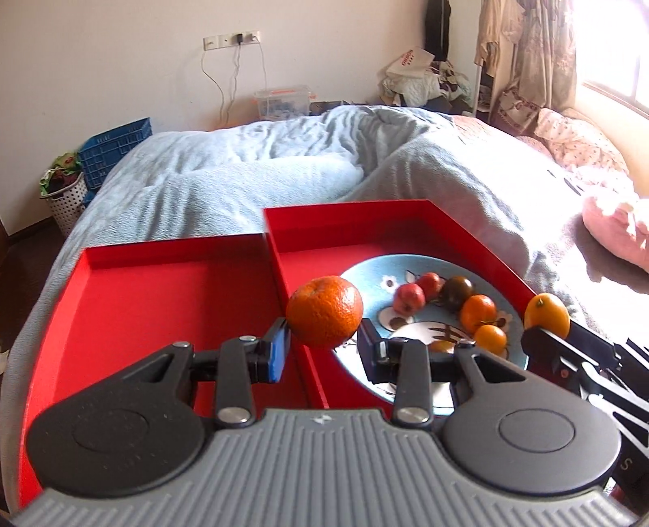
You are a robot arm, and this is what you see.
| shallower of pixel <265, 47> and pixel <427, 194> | pixel <427, 194> |
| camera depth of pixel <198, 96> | 160.4cm |
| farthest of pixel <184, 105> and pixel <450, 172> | pixel <184, 105> |
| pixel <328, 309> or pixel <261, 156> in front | pixel <328, 309> |
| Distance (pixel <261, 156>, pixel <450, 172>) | 56.1cm |
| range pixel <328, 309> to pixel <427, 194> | 34.0cm |
